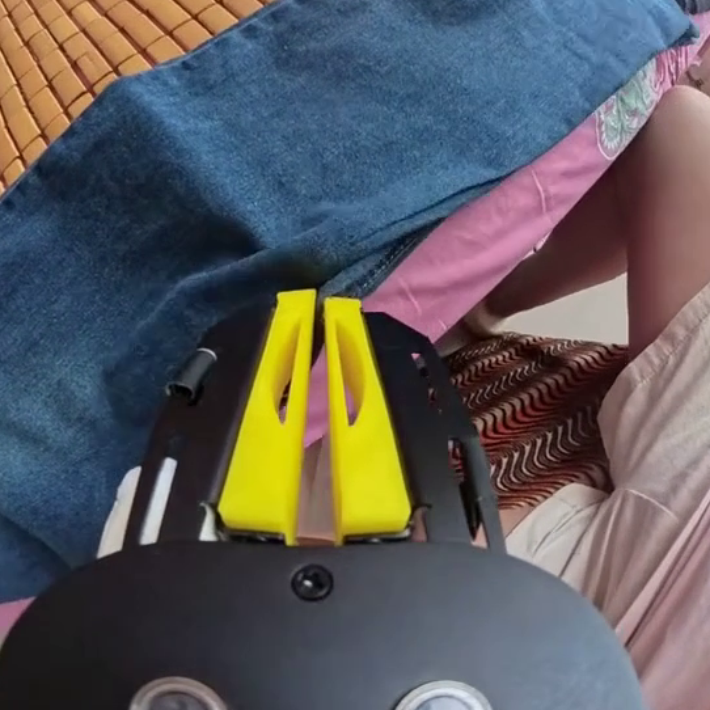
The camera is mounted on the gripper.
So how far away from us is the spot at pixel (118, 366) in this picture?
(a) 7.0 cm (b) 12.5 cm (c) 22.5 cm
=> c
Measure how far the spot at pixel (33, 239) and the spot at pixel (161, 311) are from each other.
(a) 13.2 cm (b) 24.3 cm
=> a
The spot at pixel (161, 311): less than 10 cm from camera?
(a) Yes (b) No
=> b
